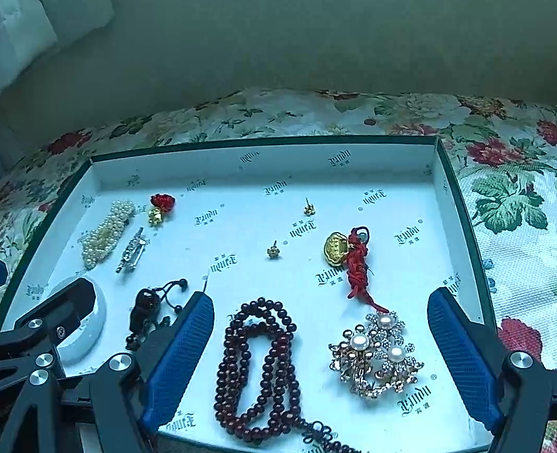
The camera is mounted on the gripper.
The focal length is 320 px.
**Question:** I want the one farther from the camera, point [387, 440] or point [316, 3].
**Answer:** Point [316, 3]

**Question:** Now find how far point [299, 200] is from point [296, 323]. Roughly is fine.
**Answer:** 10 cm

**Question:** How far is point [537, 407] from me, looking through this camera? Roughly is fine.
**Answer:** 5 cm

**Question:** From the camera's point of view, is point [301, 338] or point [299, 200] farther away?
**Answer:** Point [299, 200]

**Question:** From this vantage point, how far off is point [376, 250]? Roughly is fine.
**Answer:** 20 cm

